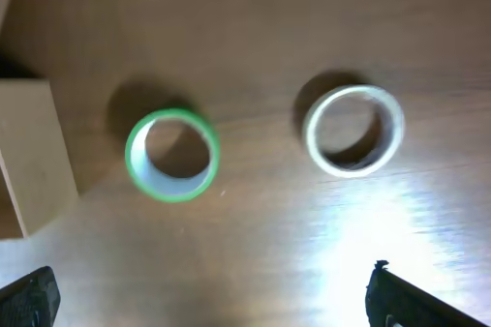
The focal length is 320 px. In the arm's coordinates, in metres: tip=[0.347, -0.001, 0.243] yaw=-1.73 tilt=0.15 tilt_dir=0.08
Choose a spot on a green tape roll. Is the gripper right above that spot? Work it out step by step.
Green tape roll: at (171, 155)
Where the gripper would land: (222, 134)
Gap right in the image ≈ -0.056 m
Gap up in the image ≈ -0.023 m
Image right, in the arm's axes = (cos(yaw), sin(yaw)) = (cos(-1.73), sin(-1.73)) = (-0.159, -0.987)
Image up, in the arm's axes = (-sin(yaw), cos(yaw)) = (0.987, -0.159)
Move = gap right × image right + gap up × image up = -0.056 × (-0.159, -0.987) + (-0.023) × (0.987, -0.159) = (-0.014, 0.059) m
New position = tip + move = (0.347, -0.001) + (-0.014, 0.059) = (0.333, 0.058) m
Distance to move = √((-0.014)² + 0.059²) = 0.061 m
Lined up (within 0.02 m)? 0.061 ≥ 0.02, so no
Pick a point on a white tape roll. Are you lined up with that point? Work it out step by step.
White tape roll: at (354, 130)
Where the gripper would land: (222, 134)
Gap right in the image ≈ 0.140 m
Gap up in the image ≈ 0.007 m
Image right, in the arm's axes = (cos(yaw), sin(yaw)) = (cos(-1.73), sin(-1.73)) = (-0.159, -0.987)
Image up, in the arm's axes = (-sin(yaw), cos(yaw)) = (0.987, -0.159)
Move = gap right × image right + gap up × image up = 0.140 × (-0.159, -0.987) + 0.007 × (0.987, -0.159) = (-0.015, -0.139) m
New position = tip + move = (0.347, -0.001) + (-0.015, -0.139) = (0.332, -0.140) m
Distance to move = √((-0.015)² + (-0.139)²) = 0.140 m
Lined up (within 0.02 m)? 0.140 ≥ 0.02, so no
